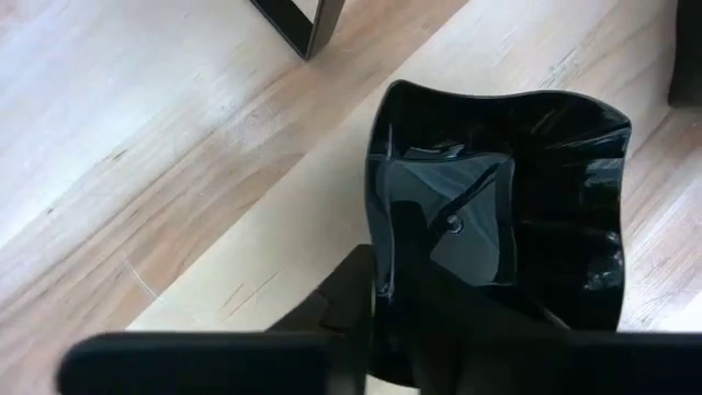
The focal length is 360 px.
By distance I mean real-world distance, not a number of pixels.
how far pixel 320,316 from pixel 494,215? 6.5 cm
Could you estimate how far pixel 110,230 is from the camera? 11.3 cm
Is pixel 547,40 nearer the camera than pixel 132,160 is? no
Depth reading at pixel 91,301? 11.2 cm
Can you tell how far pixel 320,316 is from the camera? 6.3 cm
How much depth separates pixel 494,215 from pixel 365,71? 2.4 cm
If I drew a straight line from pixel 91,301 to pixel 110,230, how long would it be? 2.3 cm
